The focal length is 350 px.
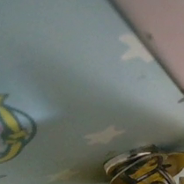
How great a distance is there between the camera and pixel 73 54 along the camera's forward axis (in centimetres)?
4.7

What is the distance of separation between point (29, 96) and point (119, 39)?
0.054 feet

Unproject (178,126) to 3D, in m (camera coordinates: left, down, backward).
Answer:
(-0.016, 0.007, -0.064)

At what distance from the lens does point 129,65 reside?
49 millimetres

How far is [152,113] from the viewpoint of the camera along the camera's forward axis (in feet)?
0.196

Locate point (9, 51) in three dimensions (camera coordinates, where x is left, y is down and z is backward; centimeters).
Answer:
(1.0, -0.5, -4.5)

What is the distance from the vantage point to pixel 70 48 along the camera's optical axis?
4.6 cm

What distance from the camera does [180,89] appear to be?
2.17 inches

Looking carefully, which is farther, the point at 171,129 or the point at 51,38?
the point at 171,129

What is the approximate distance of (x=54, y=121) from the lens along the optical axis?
0.059m

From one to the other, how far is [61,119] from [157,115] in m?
0.017

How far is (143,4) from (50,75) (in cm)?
1.6

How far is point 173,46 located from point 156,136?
0.025 meters

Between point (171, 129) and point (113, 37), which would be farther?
point (171, 129)

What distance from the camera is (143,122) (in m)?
0.062

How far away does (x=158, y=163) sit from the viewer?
72mm

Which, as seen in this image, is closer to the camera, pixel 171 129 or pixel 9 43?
pixel 9 43

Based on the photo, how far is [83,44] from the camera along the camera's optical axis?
4.5cm

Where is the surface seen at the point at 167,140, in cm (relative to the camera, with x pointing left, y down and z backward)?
(-1.5, 1.0, -6.8)
